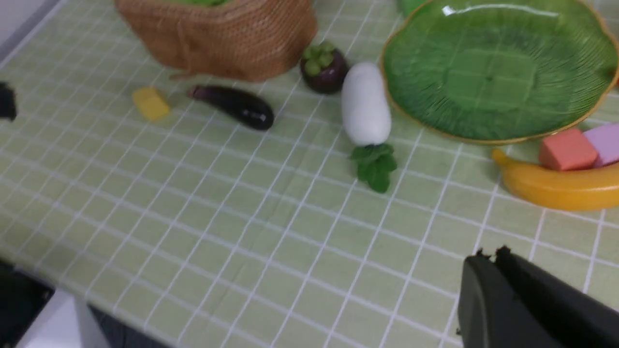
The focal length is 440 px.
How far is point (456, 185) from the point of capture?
46.8 cm

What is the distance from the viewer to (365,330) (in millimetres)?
416

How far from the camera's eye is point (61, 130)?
2.288ft

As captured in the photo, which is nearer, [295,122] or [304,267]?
[304,267]

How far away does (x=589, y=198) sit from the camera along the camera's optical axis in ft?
1.31

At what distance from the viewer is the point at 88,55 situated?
79.3 centimetres

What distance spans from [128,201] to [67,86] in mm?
319

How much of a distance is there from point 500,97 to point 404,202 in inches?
6.77

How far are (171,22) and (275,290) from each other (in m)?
0.38

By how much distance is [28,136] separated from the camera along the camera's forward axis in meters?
0.71

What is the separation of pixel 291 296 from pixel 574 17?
0.45 meters

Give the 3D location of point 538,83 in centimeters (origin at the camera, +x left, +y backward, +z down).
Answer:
(-25.2, -50.7, -11.3)

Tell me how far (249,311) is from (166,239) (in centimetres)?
15.0

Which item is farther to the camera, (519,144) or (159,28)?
(159,28)

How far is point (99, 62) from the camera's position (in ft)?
2.53

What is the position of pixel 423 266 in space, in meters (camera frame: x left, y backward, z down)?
(-0.103, -0.432, 0.083)

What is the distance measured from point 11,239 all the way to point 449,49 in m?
0.64

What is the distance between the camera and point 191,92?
662mm

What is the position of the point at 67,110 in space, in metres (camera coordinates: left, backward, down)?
(0.411, -0.721, -0.117)

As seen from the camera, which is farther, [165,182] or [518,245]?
[165,182]

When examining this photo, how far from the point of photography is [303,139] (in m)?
0.56
